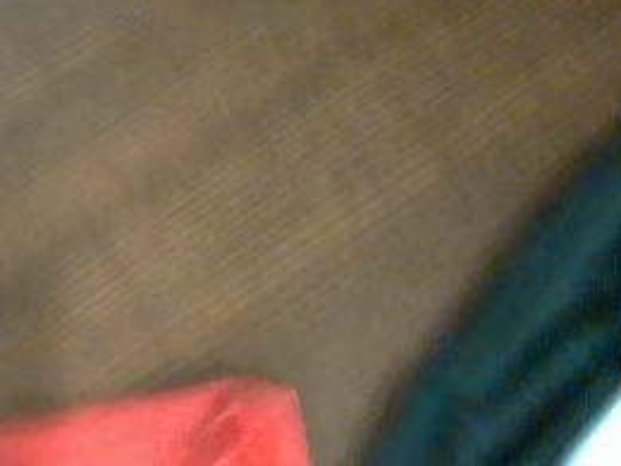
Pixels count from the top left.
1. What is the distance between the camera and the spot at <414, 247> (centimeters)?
About 23.8 cm
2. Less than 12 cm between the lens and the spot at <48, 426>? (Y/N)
N
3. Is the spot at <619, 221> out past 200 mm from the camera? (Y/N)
Y
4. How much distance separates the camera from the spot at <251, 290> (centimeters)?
About 23.1 cm
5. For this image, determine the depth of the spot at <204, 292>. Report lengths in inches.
About 9.1 in
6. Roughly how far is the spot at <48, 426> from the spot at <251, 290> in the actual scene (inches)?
About 2.8 in
